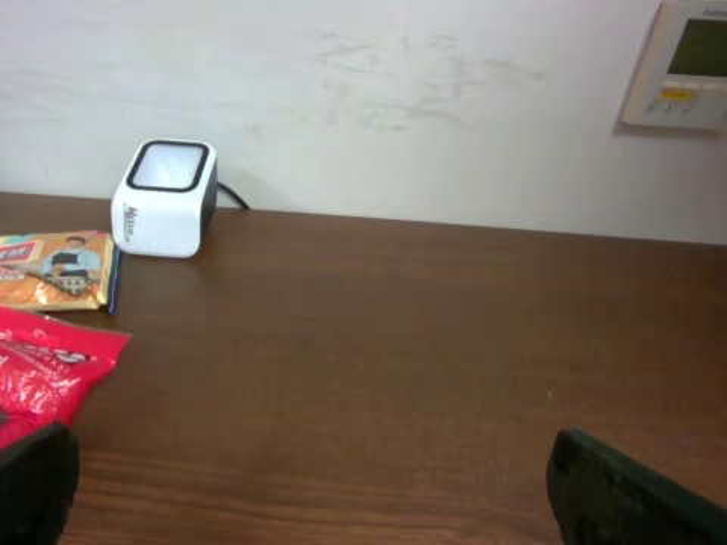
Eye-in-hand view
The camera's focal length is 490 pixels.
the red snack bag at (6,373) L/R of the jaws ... left
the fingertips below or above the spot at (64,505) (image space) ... above
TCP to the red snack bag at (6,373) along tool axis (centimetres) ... 15.9
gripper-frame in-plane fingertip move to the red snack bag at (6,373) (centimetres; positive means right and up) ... [-17.7, -10.0]
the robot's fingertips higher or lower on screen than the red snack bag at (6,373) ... lower
